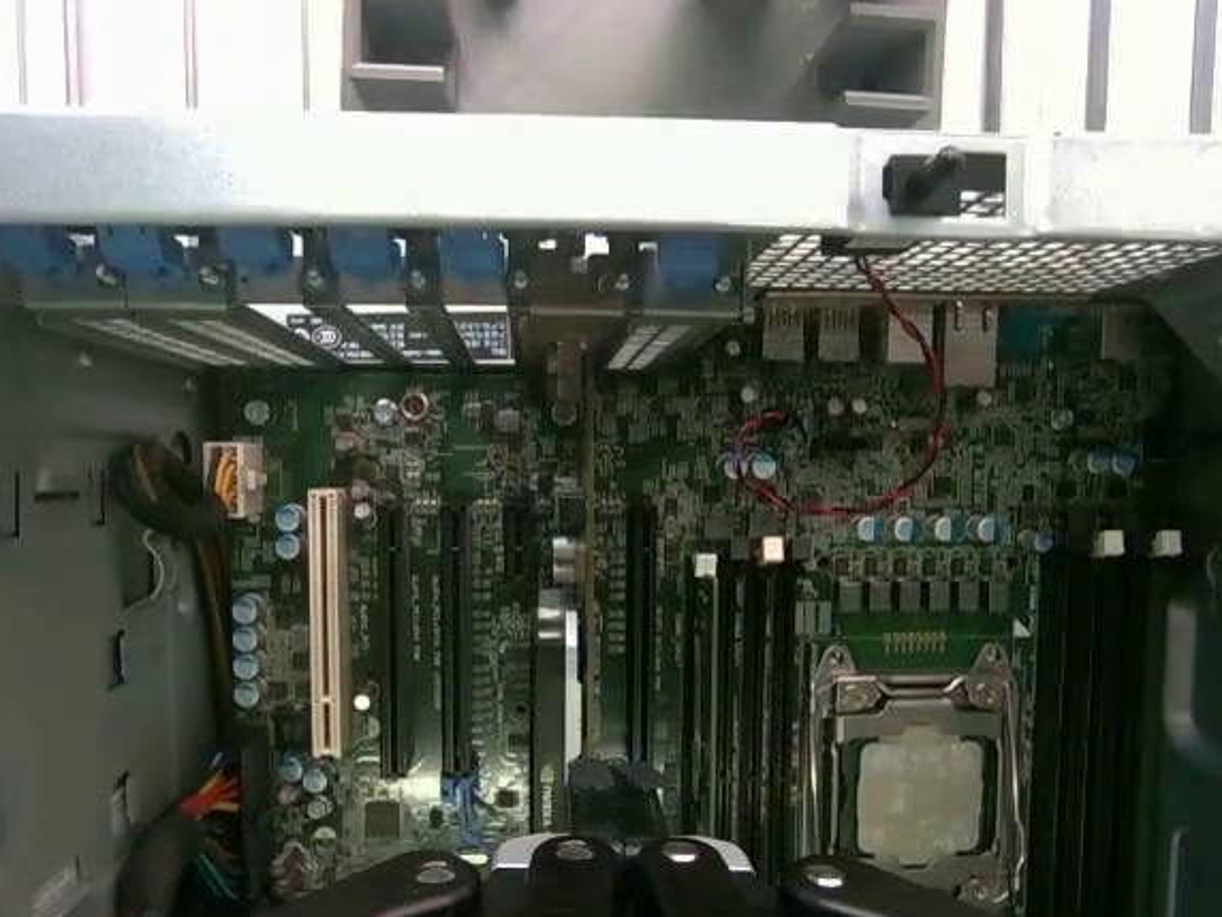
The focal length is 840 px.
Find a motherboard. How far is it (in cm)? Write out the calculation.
Position in the image: (496, 582)
Edges: (235, 593), (1036, 607)
Size in the image = √((1036 − 235)² + (607 − 593)²) = 801 px
Actual size ≈ 27.2 cm
Distance from the camera = focal length × actual size ÷ size in the image = 840 × 27.2 ÷ 801 = 28.5 cm
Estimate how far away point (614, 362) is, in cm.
25.6
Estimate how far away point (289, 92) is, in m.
0.29
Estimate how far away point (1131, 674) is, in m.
0.29
